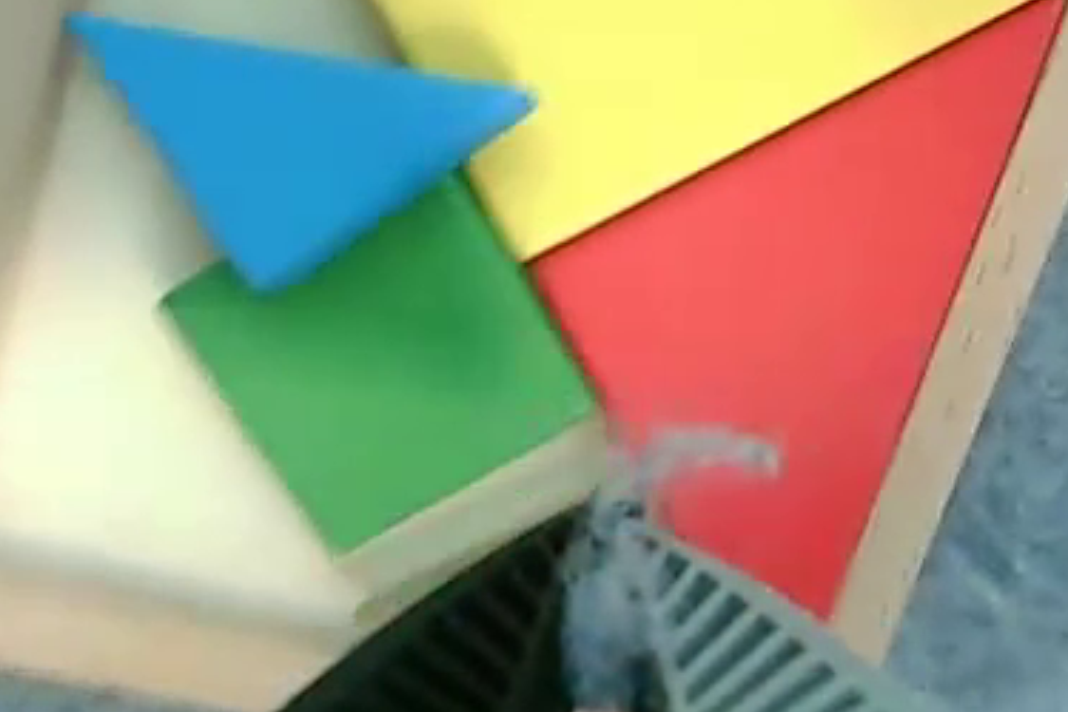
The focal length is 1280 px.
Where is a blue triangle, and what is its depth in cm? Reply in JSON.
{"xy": [286, 140], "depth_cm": 13.1}
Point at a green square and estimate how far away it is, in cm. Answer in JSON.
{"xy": [383, 368], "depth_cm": 14.3}
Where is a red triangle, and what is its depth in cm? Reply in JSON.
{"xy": [810, 357], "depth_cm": 15.3}
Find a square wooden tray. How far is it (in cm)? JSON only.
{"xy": [1015, 240], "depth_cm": 15.4}
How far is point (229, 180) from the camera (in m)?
0.130
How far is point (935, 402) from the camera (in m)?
0.157
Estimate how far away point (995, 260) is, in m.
0.154
